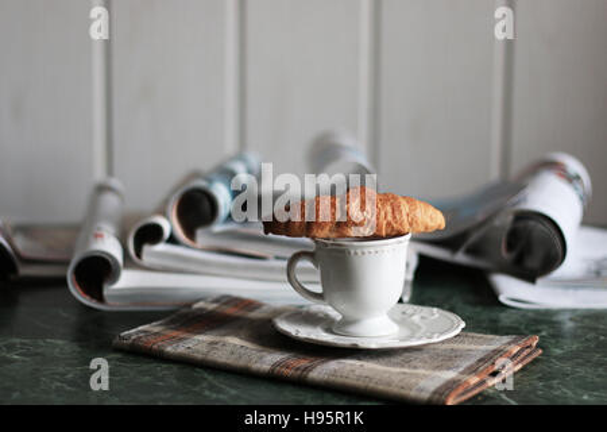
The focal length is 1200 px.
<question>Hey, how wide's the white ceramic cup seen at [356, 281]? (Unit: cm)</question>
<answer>Approx. 8.7 centimetres</answer>
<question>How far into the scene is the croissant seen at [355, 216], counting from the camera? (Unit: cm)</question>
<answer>Approx. 88.6 centimetres</answer>
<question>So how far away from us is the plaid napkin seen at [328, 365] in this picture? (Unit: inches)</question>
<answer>Approx. 34.4 inches</answer>
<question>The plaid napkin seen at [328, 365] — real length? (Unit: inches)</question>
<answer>Approx. 12.2 inches</answer>
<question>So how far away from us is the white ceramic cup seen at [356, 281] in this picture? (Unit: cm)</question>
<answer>Approx. 91.3 centimetres</answer>
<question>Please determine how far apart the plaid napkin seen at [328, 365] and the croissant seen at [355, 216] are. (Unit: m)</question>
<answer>Approx. 0.110 metres</answer>
